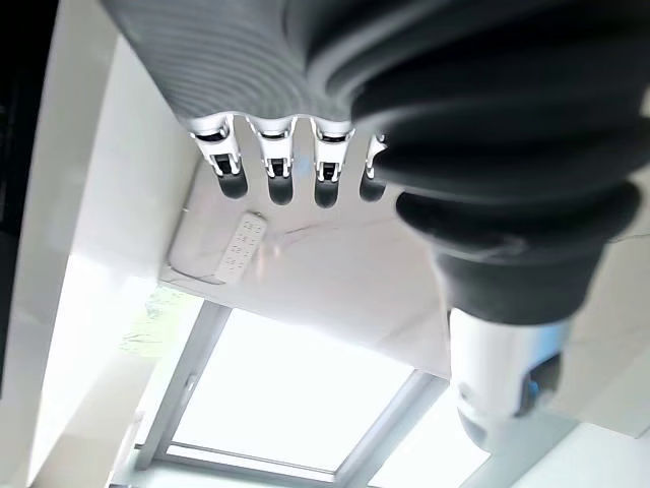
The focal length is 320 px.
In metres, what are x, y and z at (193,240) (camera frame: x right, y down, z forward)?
(-0.363, -0.057, 0.830)

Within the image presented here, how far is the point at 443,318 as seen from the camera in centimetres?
107.5

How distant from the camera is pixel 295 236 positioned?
2.849ft

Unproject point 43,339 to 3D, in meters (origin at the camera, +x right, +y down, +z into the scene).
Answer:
(-0.281, 0.075, 0.305)

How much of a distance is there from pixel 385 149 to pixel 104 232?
364mm

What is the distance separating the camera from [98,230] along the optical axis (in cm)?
31.1

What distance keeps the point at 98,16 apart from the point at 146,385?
72.9 centimetres

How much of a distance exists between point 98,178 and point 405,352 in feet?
3.462

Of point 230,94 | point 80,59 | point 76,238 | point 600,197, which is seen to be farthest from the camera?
point 76,238

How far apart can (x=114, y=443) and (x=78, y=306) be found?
0.404m

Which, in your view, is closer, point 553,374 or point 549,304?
point 549,304

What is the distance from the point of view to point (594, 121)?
42 mm

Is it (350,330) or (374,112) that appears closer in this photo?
(374,112)

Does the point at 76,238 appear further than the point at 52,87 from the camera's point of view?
Yes

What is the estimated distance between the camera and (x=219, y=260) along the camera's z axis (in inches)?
34.02

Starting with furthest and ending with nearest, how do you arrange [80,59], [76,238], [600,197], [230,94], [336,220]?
[336,220] → [76,238] → [80,59] → [230,94] → [600,197]

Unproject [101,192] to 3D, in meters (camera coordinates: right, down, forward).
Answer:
(-0.207, -0.063, 0.284)

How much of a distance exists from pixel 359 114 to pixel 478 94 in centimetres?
2.4

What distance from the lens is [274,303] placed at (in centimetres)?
96.3

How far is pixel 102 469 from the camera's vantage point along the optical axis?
0.607m

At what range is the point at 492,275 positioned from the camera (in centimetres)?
6.1

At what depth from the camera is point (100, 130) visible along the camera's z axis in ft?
0.785

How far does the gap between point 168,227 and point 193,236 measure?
113 mm
